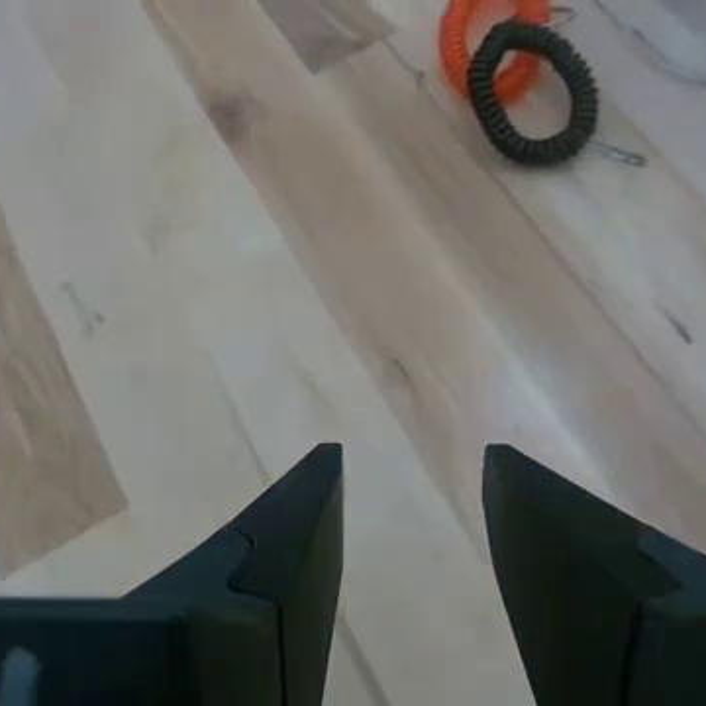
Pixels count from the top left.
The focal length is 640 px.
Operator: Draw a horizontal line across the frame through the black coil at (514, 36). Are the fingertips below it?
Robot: yes
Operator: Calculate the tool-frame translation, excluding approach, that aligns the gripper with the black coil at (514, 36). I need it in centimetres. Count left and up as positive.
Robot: [-5, 8]
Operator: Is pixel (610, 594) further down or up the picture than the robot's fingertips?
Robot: down
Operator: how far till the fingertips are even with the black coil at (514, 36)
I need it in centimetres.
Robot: 16
